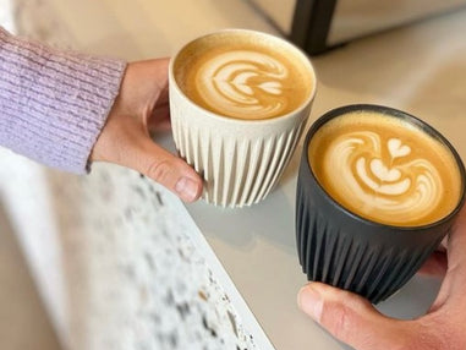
**Would the black ceramic cup near 360,236 go between two walls 40mm apart?**
No

**Need depth of the black ceramic cup near 360,236 from the camera.**
The camera sees the black ceramic cup near 360,236 at a depth of 502mm.

**What gripper opening do I need for the white ceramic cup near 237,140?**
The real-world width of the white ceramic cup near 237,140 is close to 68mm.

**Let me know the length of the white ceramic cup near 237,140.**
The overall length of the white ceramic cup near 237,140 works out to 96mm.

